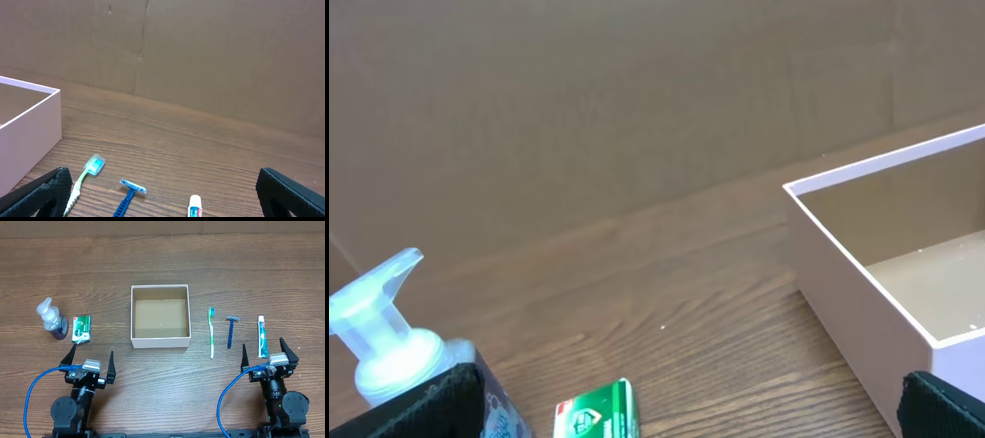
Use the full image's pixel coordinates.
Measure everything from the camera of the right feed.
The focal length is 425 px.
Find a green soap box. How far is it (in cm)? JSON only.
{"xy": [597, 430], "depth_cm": 26.8}
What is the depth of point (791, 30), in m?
0.55
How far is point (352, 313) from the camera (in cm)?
19.9
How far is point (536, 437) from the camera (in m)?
0.31
